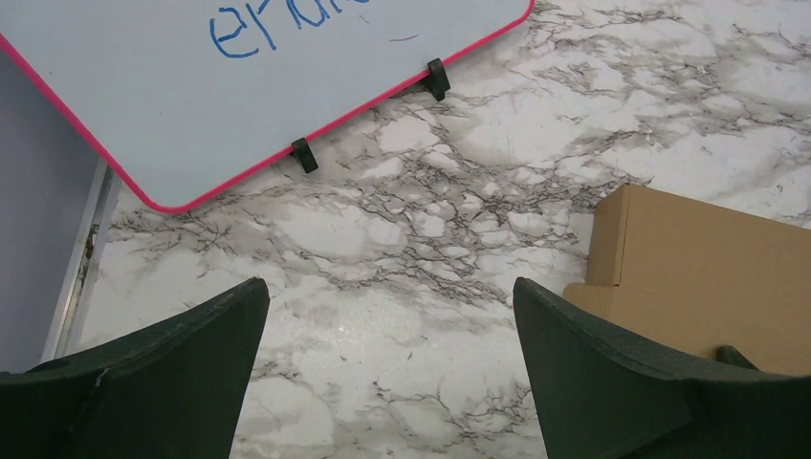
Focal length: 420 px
> Would the whiteboard seen at (192,83) sit on the left once the photo is rotated through 180 degrees?
no
> To look directly at the whiteboard seen at (192,83), should a person sharing the camera's viewpoint turn left or right?
left
